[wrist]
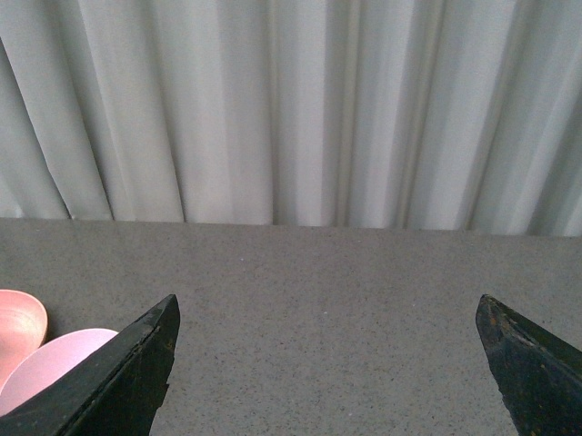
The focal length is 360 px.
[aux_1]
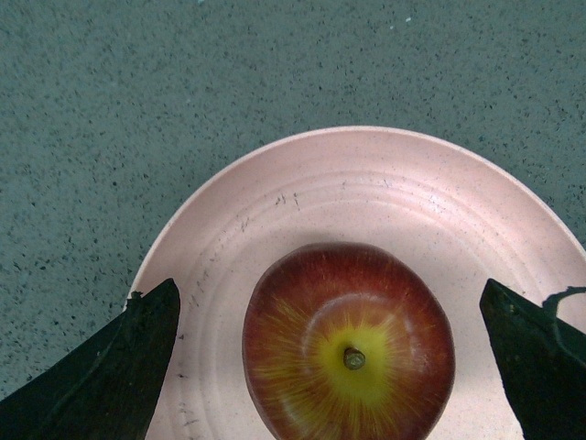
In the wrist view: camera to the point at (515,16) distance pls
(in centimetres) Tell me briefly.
Estimated at 50.6 centimeters.

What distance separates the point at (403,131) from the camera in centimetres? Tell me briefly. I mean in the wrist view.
The point at (403,131) sits about 61.0 centimeters away.

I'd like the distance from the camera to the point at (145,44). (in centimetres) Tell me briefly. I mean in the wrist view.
Roughly 53.3 centimeters.

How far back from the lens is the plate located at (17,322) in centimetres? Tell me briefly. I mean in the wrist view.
About 46.9 centimeters.

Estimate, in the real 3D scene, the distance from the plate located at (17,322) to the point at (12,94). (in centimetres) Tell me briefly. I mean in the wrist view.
They're about 36.1 centimeters apart.

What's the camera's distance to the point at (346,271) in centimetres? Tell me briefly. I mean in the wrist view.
I'd estimate 57.0 centimeters.

